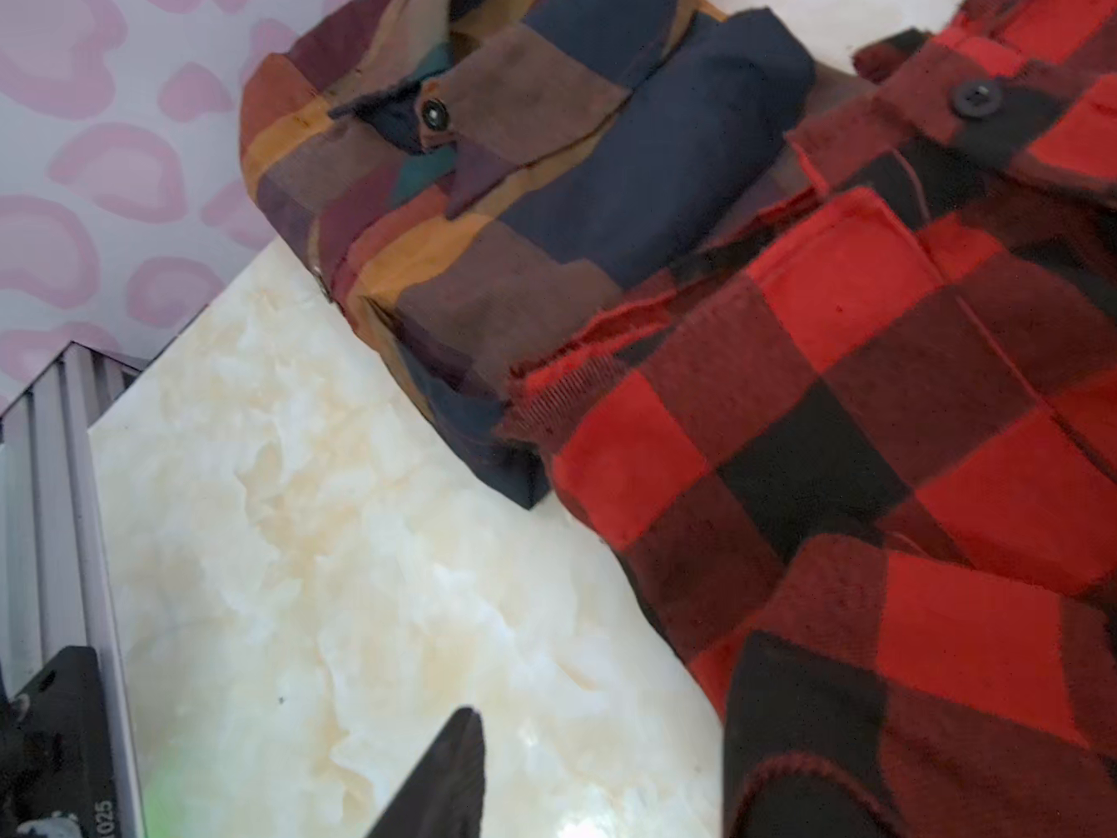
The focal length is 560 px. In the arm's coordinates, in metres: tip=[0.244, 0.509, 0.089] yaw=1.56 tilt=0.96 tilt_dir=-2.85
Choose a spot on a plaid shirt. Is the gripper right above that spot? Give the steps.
Plaid shirt: at (1055, 362)
Going straight down, the gripper lands at: (703, 720)
Error right in the image ≈ 0.097 m
Error up in the image ≈ 0.073 m
Image right, in the arm's axes = (cos(yaw), sin(yaw)) = (cos(1.56), sin(1.56)) = (0.011, 1.000)
Image up, in the arm's axes = (-sin(yaw), cos(yaw)) = (-1.000, 0.011)
Move = error right × image right + error up × image up = 0.097 × (0.011, 1.000) + 0.073 × (-1.000, 0.011) = (-0.072, 0.098) m
Target = tip + move = (0.244, 0.509) + (-0.072, 0.098) = (0.172, 0.607) m
Length of the move = √((-0.072)² + 0.098²) = 0.122 m
Lined up (within 0.02 m)? 0.122 ≥ 0.02, so no
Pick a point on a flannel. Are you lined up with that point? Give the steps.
Flannel: at (501, 137)
Going straight down, the gripper lands at: (703, 720)
Error right in the image ≈ -0.059 m
Error up in the image ≈ 0.202 m
Image right, in the arm's axes = (cos(yaw), sin(yaw)) = (cos(1.56), sin(1.56)) = (0.011, 1.000)
Image up, in the arm's axes = (-sin(yaw), cos(yaw)) = (-1.000, 0.011)
Move = error right × image right + error up × image up = -0.059 × (0.011, 1.000) + 0.202 × (-1.000, 0.011) = (-0.203, -0.057) m
Target = tip + move = (0.244, 0.509) + (-0.203, -0.057) = (0.041, 0.452) m
Length of the move = √((-0.203)² + (-0.057)²) = 0.211 m
Lined up (within 0.02 m)? 0.211 ≥ 0.02, so no
